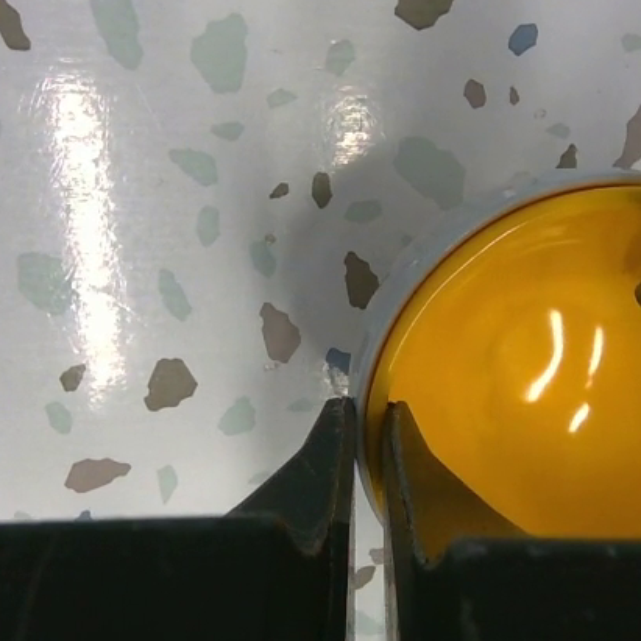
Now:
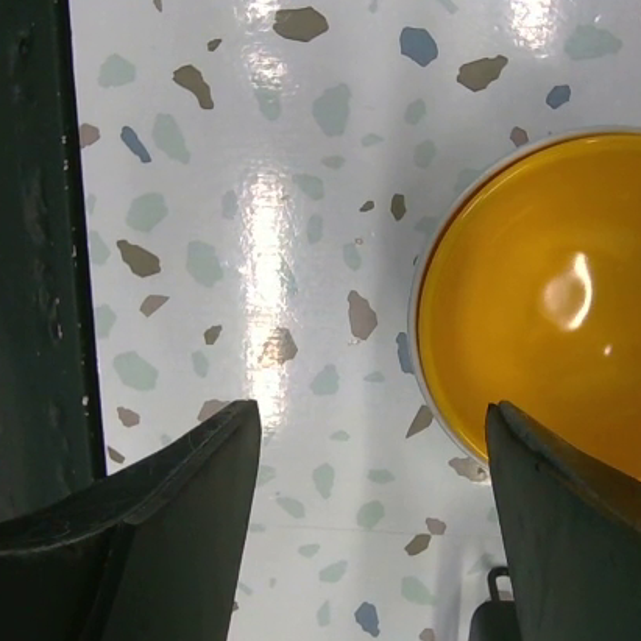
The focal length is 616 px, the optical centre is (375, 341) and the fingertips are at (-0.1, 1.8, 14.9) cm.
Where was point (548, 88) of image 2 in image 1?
[511, 27]
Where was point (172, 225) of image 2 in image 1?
out of view
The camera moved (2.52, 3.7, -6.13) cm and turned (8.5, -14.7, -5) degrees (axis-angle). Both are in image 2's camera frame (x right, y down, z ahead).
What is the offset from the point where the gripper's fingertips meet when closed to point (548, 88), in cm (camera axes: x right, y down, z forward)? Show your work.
Same point in image 1: (511, 27)
Lens distortion: small
With the camera's turn undone = (511, 27) rotated by (-8.5, 14.7, 5) degrees = (701, 131)
Shift in x = 701 − 548 = 153 px
Pixels from centre = 701 − 375 = 326 px
Depth = (focal length × move right − pixels from centre × move ahead) / shift = (616 × 2.52 − 326 × (-6.13)) / 153 = (1552.32 − (-1998.38)) / 153 = 3550.7 / 153 = 23.2 cm
Right of the camera = (x − centre x) × depth / focal length = (548 − 375) × 23.2 / 616 = 6.5 cm
Down from the camera = (y − centre y) × depth / focal length = (88 − 341) × 23.2 / 616 = -9.5 cm
From the fingertips = (right, down, depth) − fingertips = (6.5, -9.5, 23.2) − (-0.1, 1.8, 14.9) = (6.6, -11.3, 8.3) cm
Between the fingers? no
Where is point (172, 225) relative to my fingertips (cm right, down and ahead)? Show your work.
Same point in image 1: out of view, so can't triangulate
Estimated depth ≈ 25.2 cm
Right of the camera = (x − centre x) × depth / focal length = (172 − 375) × 25.2 / 616 = -8.3 cm
Down from the camera = (y − centre y) × depth / focal length = (225 − 341) × 25.2 / 616 = -4.7 cm
From the fingertips = (right, down, depth) − fingertips = (-8.3, -4.7, 25.2) − (-0.1, 1.8, 14.9) = (-8.2, -6.5, 10.3) cm
Between the fingers? no
